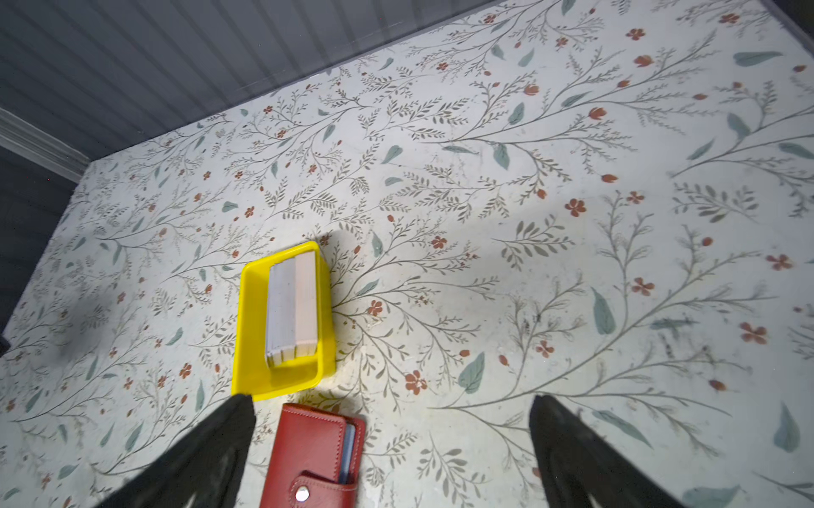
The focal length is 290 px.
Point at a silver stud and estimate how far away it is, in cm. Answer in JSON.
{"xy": [303, 489], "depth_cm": 22.4}
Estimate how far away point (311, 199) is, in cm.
37.5
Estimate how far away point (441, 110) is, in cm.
36.1
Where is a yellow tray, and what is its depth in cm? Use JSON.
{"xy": [264, 382], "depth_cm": 28.6}
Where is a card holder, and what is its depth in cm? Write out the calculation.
Pixel: (309, 440)
Edge pixels: (271, 454), (358, 472)
Apparent size = sqrt((358 - 271)**2 + (472 - 454)**2) = 89 px
Actual size ~ 7.7 cm
Distance from the camera = focal length * actual size / apparent size = 290 * 7.7 / 89 = 25.1 cm
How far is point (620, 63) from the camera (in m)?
0.302
